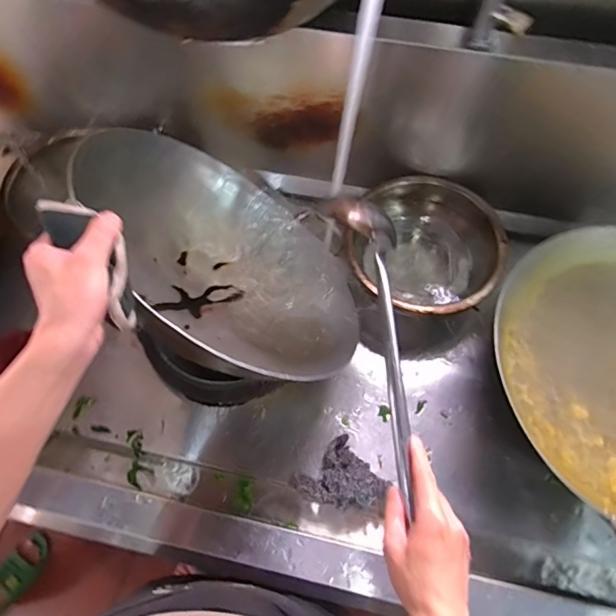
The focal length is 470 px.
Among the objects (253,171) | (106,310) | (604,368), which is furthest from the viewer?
(253,171)

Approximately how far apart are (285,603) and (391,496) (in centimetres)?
24.1

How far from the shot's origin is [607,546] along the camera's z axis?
2.544 ft

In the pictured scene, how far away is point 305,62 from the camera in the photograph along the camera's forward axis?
818mm

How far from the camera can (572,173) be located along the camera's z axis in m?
1.061

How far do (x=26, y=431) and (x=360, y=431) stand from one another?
55.9 centimetres

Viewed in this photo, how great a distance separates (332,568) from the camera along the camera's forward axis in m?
0.701

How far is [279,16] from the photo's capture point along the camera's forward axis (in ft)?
1.873

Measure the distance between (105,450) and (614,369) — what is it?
0.869 m

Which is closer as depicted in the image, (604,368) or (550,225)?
(604,368)

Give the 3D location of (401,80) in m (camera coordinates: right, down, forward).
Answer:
(0.199, -0.483, 1.001)

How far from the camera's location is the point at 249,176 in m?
1.038

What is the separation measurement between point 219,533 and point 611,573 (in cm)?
63.9

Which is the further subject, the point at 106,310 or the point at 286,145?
the point at 286,145

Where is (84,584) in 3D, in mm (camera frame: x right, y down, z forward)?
(-622, 767, 1308)

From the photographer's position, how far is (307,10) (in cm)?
59.2

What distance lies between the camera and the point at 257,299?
868mm

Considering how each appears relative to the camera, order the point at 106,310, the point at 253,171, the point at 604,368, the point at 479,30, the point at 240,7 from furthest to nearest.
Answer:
1. the point at 253,171
2. the point at 604,368
3. the point at 479,30
4. the point at 240,7
5. the point at 106,310

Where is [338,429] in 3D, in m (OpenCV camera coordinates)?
(0.053, 0.217, 0.839)

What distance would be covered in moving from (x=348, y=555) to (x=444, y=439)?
0.841 feet

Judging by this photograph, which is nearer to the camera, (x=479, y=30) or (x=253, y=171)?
(x=479, y=30)

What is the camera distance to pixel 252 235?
37.07 inches

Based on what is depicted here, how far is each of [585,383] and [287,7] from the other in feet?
2.279
